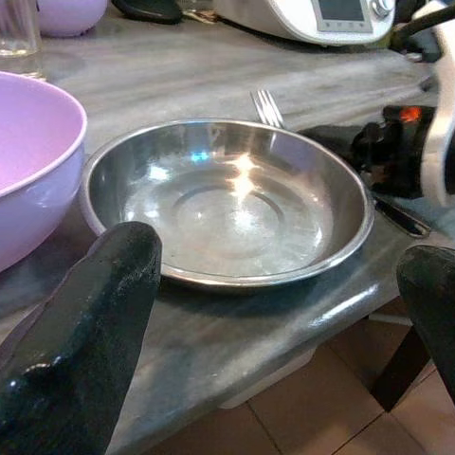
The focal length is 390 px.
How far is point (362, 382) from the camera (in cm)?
94.4
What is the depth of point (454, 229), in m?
0.25
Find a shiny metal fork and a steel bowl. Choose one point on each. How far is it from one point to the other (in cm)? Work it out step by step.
Shiny metal fork: pixel (268, 113), depth ≈ 36.5 cm
Steel bowl: pixel (251, 206), depth ≈ 24.3 cm
Difference in the image plane ≈ 9.6 cm
Depth difference = 36.5 - 24.3 = 12.2 cm
Total distance = √(difference in the image plane² + depth difference²) = √(9.6² + 12.2²) = 15.5 cm
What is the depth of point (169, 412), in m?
0.14
